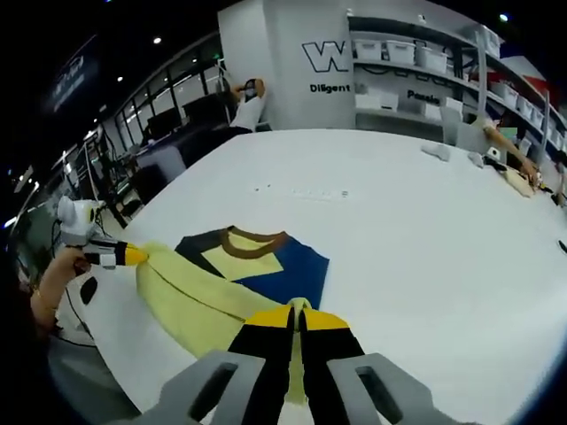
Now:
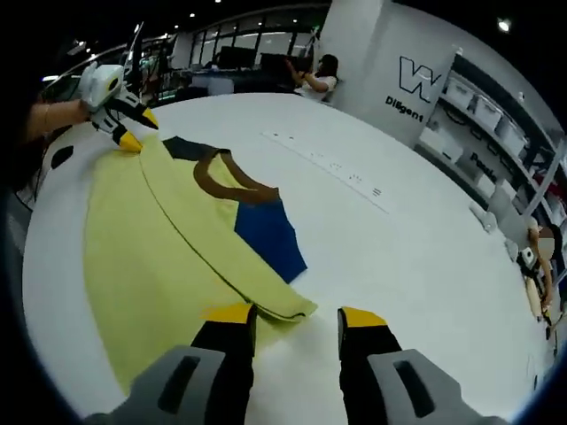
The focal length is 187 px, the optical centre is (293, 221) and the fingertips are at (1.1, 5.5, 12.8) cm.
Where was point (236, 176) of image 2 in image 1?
[255, 239]
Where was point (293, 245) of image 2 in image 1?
[316, 257]
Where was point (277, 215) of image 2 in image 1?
[296, 246]
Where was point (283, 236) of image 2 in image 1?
[307, 256]
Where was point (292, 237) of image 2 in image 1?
[312, 252]
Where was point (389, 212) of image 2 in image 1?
[366, 201]
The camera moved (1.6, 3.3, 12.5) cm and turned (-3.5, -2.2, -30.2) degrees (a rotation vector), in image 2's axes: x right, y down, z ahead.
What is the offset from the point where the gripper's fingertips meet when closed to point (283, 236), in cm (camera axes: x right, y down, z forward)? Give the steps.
In image 1: (307, 256)
Lens distortion: small
With the camera's turn undone = (307, 256) rotated by (3.5, 2.2, 30.2) degrees = (297, 249)
Parallax in x = 297 − 283 = 14 px
Pixels from centre = 297 − 293 = 4 px
Depth = (focal length × move right − pixels from centre × move ahead) ÷ parallax = (187 × 1.6 − 4 × 12.5) ÷ 14 = (299.2 − 50) ÷ 14 = 249.2 ÷ 14 = 17.8 cm
Right of the camera = (x − centre x) × depth ÷ focal length = (283 − 293) × 17.8 ÷ 187 = -1.0 cm
Down from the camera = (y − centre y) × depth ÷ focal length = (236 − 221) × 17.8 ÷ 187 = 1.4 cm
From the fingertips = (right, down, depth) − fingertips = (-1.0, 1.4, 17.8) − (1.1, 5.5, 12.8) = (-2.1, -4.1, 5.0) cm
Is that point where the fingertips would close? no
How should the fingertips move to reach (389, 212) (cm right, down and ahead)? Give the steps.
In image 1: (366, 201)
Lens distortion: too large to triangulate
Depth by eye ≈ 25.8 cm
Right of the camera ≈ 14.5 cm
Down from the camera ≈ -1.3 cm
From the fingertips = (right, down, depth) − fingertips = (14.5, -1.3, 25.8) − (1.1, 5.5, 12.8) = (13.4, -6.8, 13.0) cm
Is that point where the fingertips would close? no
